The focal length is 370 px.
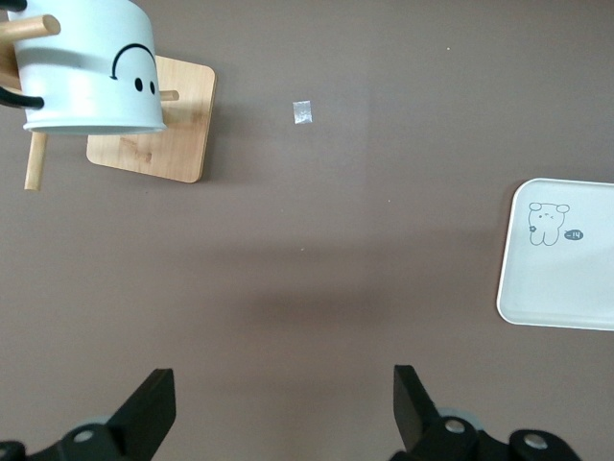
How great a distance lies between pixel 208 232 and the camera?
0.544 metres

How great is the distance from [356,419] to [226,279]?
0.993 feet

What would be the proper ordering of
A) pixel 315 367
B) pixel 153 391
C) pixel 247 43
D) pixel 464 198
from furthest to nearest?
1. pixel 315 367
2. pixel 464 198
3. pixel 247 43
4. pixel 153 391

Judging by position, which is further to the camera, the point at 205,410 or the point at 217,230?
the point at 205,410

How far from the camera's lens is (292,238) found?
54.5 cm

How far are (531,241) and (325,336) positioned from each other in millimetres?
336

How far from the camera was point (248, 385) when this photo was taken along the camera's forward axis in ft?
1.905

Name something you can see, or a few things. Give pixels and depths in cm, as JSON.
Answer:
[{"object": "cup", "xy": [91, 72], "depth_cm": 23.9}]

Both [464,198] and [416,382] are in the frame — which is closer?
[416,382]

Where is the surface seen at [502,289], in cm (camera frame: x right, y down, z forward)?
(28.7, 8.2, 55.3)

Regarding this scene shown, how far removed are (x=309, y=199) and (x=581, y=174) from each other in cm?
39.4

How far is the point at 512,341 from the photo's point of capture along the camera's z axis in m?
0.569

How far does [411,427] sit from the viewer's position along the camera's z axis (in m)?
0.123

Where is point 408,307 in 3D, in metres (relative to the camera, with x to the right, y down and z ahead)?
(0.148, 0.110, 0.561)

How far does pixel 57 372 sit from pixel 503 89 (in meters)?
0.788

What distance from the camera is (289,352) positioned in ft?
1.877

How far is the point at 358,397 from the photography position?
58.3 centimetres

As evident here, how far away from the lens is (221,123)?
52.0 cm
